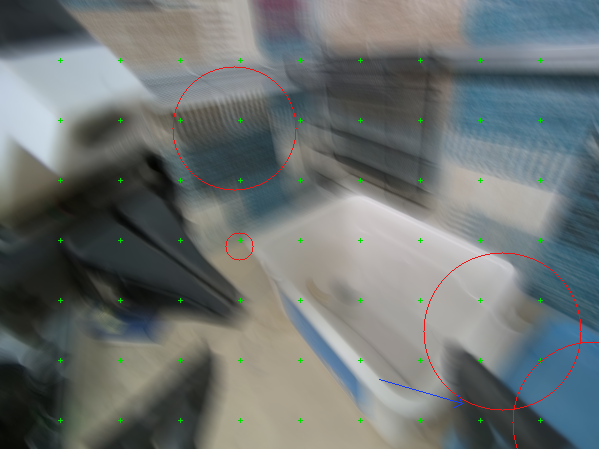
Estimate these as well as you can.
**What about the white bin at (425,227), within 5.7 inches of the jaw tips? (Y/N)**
N

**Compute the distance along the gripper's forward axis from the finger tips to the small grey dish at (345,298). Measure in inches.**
12.4 inches

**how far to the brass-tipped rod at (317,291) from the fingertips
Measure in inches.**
17.4 inches

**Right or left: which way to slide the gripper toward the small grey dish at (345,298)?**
right

